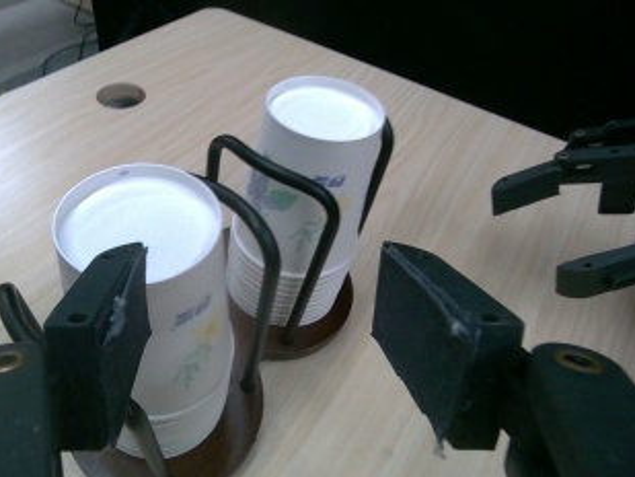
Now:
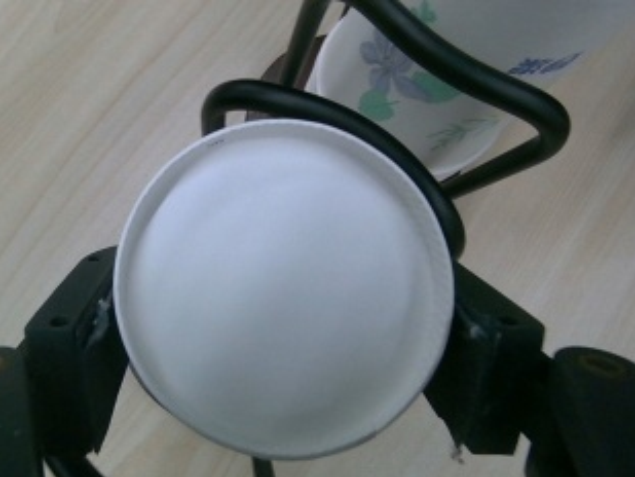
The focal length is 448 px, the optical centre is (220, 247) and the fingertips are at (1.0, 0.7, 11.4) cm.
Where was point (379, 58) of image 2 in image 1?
[254, 189]
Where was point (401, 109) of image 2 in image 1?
[270, 219]
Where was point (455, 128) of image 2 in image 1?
[303, 230]
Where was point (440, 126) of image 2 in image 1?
[294, 228]
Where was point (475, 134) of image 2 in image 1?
[316, 236]
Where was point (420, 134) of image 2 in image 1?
[285, 236]
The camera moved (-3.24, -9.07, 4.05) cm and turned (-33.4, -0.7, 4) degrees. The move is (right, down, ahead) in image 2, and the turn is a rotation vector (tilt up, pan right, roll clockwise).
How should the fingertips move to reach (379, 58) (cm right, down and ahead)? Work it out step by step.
Same point in image 1: (254, 189)
Lens distortion: small
Without the rotation = (254, 189) rotated by (33.4, 0.7, -4) degrees = (254, -143)
Disparity in y = -143 - 58 = -201 px
Pixels from centre = -143 - 247 = -390 px
Depth = (focal length * move down - pixels from centre * move ahead) / disparity = (448 * (-9.07) - (-390) * 4.05) / (-201) = (-4063.36 - (-1579.5)) / (-201) = -2483.86 / (-201) = 12.4 cm
Right of the camera = (x - centre x) * depth / focal length = (379 - 220) * 12.4 / 448 = 4.4 cm
Down from the camera = (y - centre y) * depth / focal length = (58 - 247) * 12.4 / 448 = -5.2 cm
From the fingertips = (right, down, depth) - fingertips = (4.4, -5.2, 12.4) - (1.0, 0.7, 11.4) = (3.4, -5.9, 1.0) cm
Is that point where the fingertips would close? no
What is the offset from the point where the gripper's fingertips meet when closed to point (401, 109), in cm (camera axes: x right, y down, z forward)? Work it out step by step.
Same point in image 1: (270, 219)
Lens distortion: small
Without the rotation = (270, 219) rotated by (33.4, 0.7, -4) degrees = (276, -96)
Disparity in y = -96 - 109 = -205 px
Pixels from centre = -96 - 247 = -343 px
Depth = (focal length * move down - pixels from centre * move ahead) / disparity = (448 * (-9.07) - (-343) * 4.05) / (-205) = (-4063.36 - (-1389.15)) / (-205) = -2674.21 / (-205) = 13.0 cm
Right of the camera = (x - centre x) * depth / focal length = (401 - 220) * 13.0 / 448 = 5.3 cm
Down from the camera = (y - centre y) * depth / focal length = (109 - 247) * 13.0 / 448 = -4.0 cm
From the fingertips = (right, down, depth) - fingertips = (5.3, -4.0, 13.0) - (1.0, 0.7, 11.4) = (4.3, -4.7, 1.6) cm
Is that point where the fingertips would close? no
